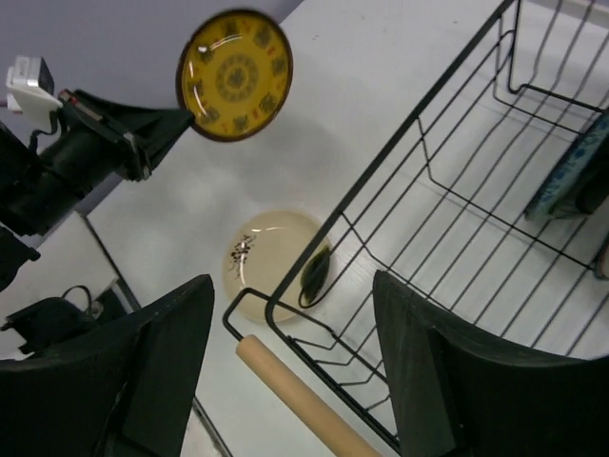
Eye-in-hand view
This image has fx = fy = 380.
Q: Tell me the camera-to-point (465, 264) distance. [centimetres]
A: 42.2 centimeters
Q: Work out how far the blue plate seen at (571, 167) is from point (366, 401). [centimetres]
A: 34.1 centimeters
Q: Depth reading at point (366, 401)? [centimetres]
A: 40.9 centimeters
